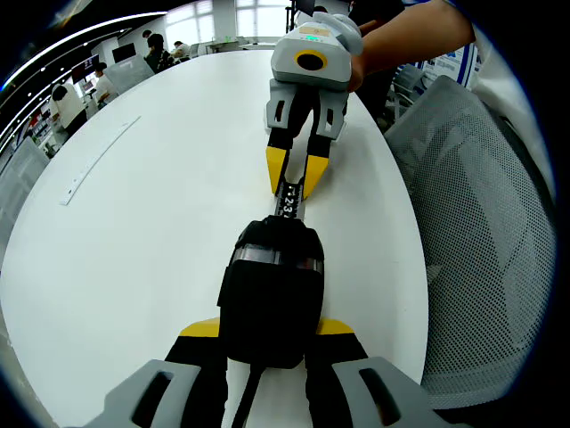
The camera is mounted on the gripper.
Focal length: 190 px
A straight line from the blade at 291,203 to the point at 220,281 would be 0.101 meters long.
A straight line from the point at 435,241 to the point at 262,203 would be 0.228 meters long.
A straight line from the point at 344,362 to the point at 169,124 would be 0.439 meters long.
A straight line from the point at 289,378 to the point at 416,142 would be 0.357 meters long.
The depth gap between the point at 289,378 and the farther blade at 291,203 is 0.076 meters.
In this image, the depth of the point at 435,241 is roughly 0.181 meters.
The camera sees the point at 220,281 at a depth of 0.155 meters.
